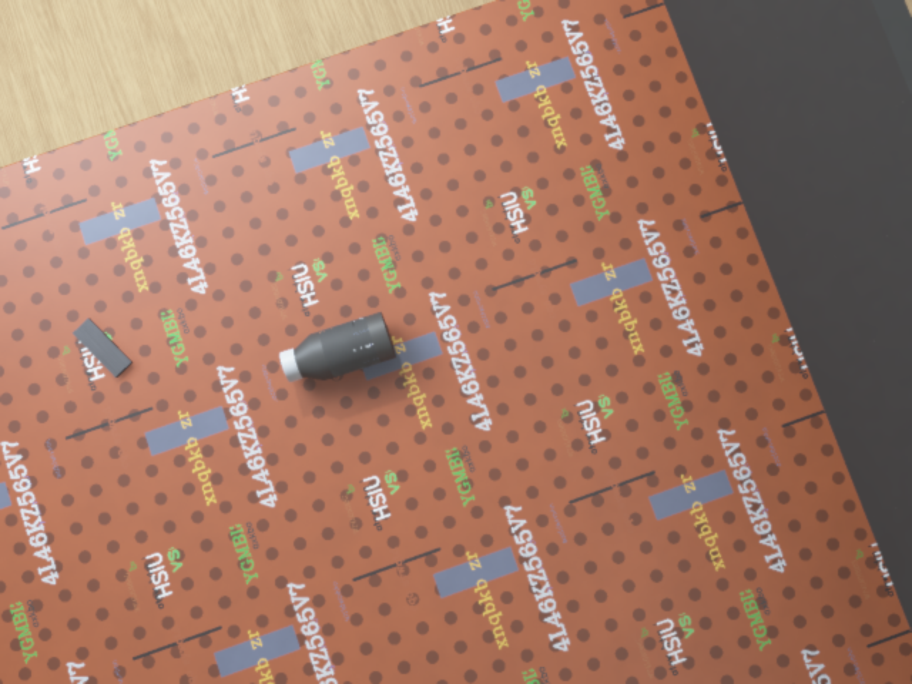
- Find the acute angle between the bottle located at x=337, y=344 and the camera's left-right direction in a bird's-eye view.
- about 18 degrees
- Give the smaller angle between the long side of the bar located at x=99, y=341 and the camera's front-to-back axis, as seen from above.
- about 45 degrees
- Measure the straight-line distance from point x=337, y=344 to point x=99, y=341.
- about 9.5 inches
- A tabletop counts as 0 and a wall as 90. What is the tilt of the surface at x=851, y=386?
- about 90 degrees
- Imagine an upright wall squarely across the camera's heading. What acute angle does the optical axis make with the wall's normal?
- about 85 degrees
